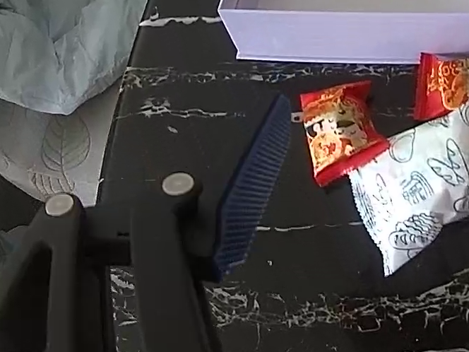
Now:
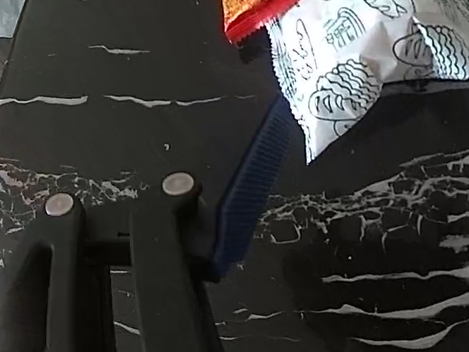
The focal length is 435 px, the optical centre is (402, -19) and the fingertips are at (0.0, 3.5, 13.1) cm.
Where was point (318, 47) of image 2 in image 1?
[396, 200]
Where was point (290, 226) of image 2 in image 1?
[372, 319]
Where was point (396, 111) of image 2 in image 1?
[451, 235]
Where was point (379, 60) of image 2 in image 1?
[443, 213]
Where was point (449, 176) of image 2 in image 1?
out of view
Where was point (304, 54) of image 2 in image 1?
[383, 201]
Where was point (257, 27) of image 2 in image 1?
[341, 174]
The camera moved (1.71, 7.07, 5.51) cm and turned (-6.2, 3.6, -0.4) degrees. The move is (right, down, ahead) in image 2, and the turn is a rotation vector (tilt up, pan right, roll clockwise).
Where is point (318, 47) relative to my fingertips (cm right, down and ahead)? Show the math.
Match in image 1: (396, 200)
Lens distortion: too large to triangulate
Depth by eye ≈ 18.0 cm
Right of the camera = (x - centre x) × depth / focal length = (318 - 402) × 18.0 / 435 = -3.5 cm
Down from the camera = (y - centre y) × depth / focal length = (47 - (-19)) × 18.0 / 435 = 2.7 cm
From the fingertips = (right, down, depth) - fingertips = (-3.5, 2.7, 18.0) - (0.0, 3.5, 13.1) = (-3.5, -0.8, 4.9) cm
Between the fingers? no
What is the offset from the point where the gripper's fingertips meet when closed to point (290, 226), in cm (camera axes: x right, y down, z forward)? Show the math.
Match in image 1: (372, 319)
Lens distortion: too large to triangulate
Depth by eye ≈ 16.5 cm
Right of the camera ≈ -4.9 cm
Down from the camera ≈ 10.8 cm
From the fingertips = (right, down, depth) - fingertips = (-4.9, 10.8, 16.5) - (0.0, 3.5, 13.1) = (-4.9, 7.3, 3.4) cm
Between the fingers? no
